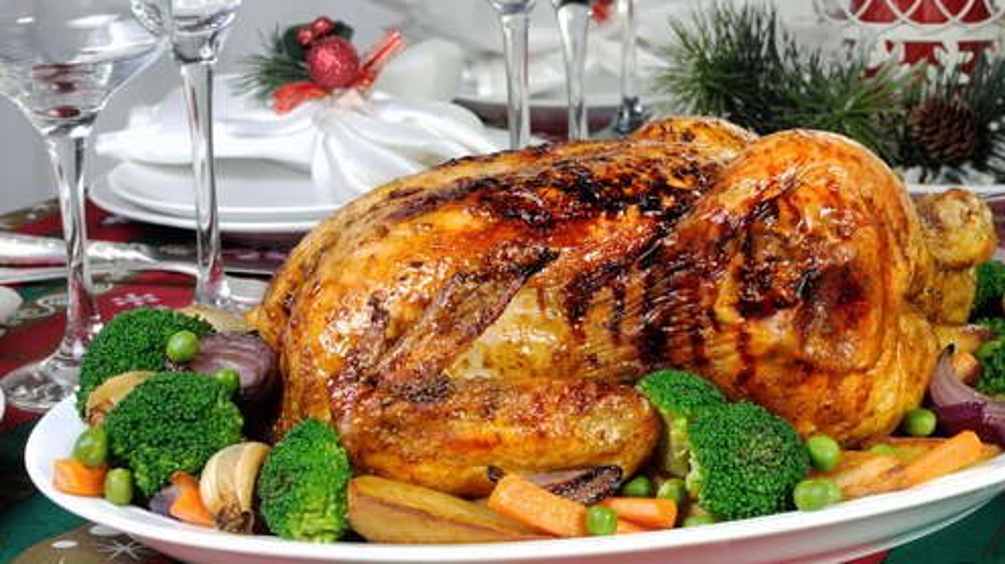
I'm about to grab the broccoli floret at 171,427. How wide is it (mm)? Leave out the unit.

47

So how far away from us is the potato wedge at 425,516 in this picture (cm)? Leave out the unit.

86.5

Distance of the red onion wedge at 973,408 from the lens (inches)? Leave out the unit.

37.7

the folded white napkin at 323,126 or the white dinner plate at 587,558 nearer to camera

white dinner plate

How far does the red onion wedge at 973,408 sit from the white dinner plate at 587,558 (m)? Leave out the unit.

0.183

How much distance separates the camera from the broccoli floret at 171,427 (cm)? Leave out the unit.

91.6

